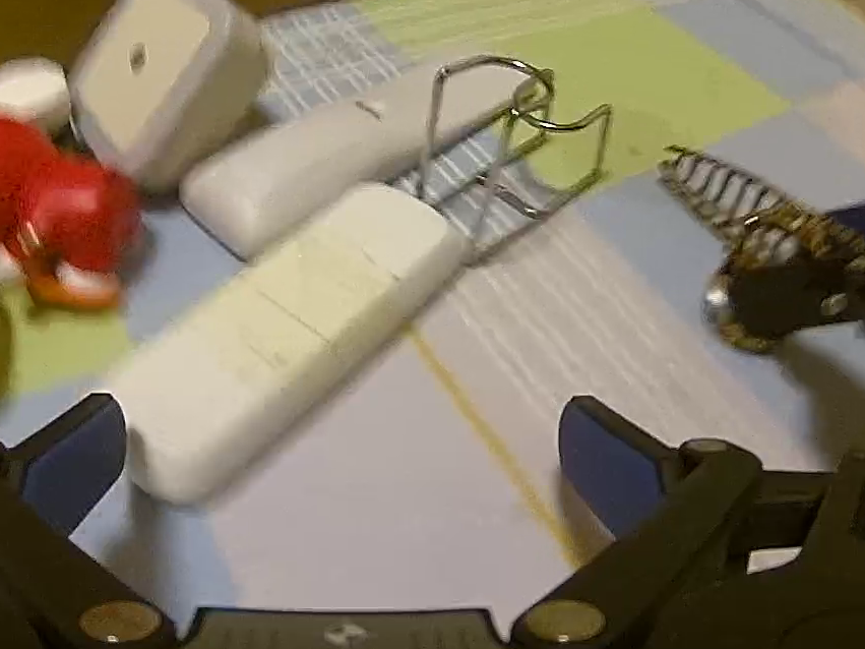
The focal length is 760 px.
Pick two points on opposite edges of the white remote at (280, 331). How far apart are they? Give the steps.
Actual span: about 3.8 cm
Endpoints: (237, 274), (326, 394)
Span in the image = sqrt((326 - 237)^2 + (394 - 274)^2) = 149 px
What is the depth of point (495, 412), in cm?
18.5
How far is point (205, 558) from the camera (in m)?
0.154
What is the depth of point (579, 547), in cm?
15.7
